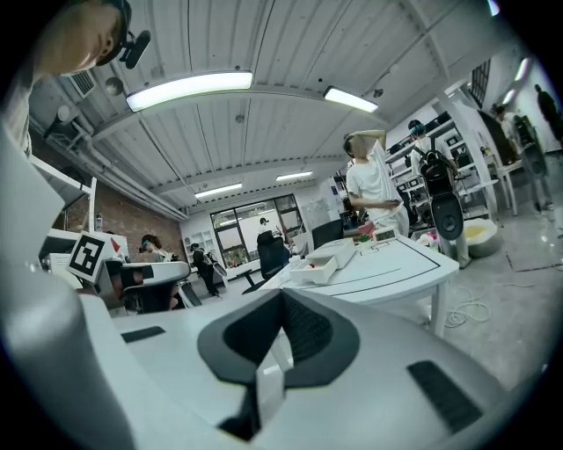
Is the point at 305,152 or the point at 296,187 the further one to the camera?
the point at 296,187

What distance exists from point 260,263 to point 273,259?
256 millimetres

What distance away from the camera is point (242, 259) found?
4.048m

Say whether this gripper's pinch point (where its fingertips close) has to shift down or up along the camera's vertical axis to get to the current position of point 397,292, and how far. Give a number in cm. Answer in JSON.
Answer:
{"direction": "down", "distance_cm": 12.7}

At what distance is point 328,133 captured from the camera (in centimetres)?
261.6

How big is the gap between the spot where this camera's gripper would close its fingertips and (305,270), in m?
0.442

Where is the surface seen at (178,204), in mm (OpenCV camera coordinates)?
(-3188, -563, 3490)

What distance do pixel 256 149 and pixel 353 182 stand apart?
2261mm

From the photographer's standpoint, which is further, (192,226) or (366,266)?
(192,226)

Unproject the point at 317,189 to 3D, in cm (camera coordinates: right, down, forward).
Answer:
(136.7, -127.3, 492.0)

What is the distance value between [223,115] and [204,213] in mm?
3315

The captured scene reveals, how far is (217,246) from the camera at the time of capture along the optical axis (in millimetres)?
3964

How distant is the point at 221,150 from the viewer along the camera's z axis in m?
2.240

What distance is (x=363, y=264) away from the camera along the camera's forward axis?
0.500 m

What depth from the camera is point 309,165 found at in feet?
12.117

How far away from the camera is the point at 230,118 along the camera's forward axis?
161.5 centimetres

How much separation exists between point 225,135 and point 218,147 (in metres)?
0.301

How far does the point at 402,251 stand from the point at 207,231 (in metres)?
4.598

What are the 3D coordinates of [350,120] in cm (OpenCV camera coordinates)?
(147.7, -217.9, 224.6)

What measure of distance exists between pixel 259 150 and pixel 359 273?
292.5cm

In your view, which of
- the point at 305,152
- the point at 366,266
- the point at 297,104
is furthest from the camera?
the point at 305,152

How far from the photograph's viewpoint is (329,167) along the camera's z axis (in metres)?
4.103

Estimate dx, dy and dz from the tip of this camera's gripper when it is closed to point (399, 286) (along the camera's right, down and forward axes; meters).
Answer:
(0.330, 0.121, 0.164)

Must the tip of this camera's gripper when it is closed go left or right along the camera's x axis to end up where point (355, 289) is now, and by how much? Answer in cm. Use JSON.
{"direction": "right", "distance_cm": 23.9}

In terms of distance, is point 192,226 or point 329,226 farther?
point 192,226

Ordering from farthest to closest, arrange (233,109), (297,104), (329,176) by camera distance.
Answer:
(329,176)
(297,104)
(233,109)

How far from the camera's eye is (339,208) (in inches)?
197.53
